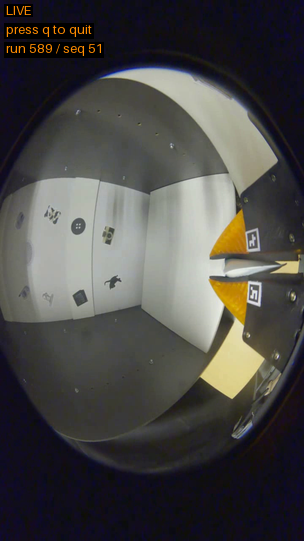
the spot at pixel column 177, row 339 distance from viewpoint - 271 mm
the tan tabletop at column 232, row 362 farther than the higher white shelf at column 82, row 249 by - 136 mm
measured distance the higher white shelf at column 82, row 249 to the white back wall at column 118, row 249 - 109 mm
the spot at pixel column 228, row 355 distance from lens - 436 mm
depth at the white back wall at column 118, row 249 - 345 mm
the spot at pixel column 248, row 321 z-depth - 65 mm
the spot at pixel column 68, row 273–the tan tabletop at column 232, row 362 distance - 759 mm
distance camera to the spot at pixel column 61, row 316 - 251 mm
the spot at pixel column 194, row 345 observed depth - 249 mm
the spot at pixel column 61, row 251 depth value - 238 mm
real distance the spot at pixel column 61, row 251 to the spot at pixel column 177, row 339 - 359 mm
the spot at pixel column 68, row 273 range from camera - 260 mm
